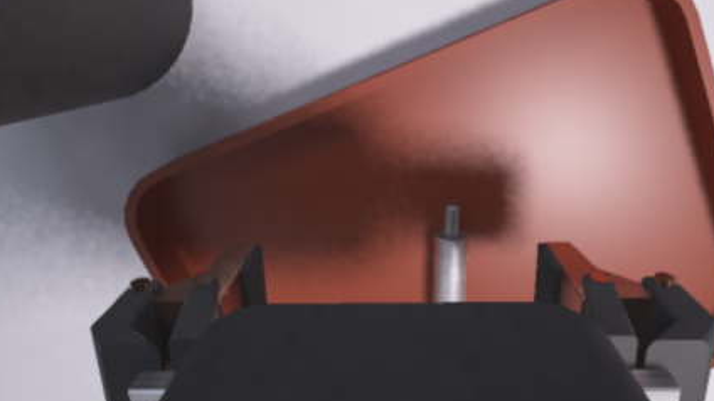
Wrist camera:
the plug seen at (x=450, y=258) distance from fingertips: 32 mm
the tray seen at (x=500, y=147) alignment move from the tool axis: 36 mm right / 30 mm up
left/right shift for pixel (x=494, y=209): 35 mm right
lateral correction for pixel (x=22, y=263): 146 mm left
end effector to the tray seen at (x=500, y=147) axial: 39 mm
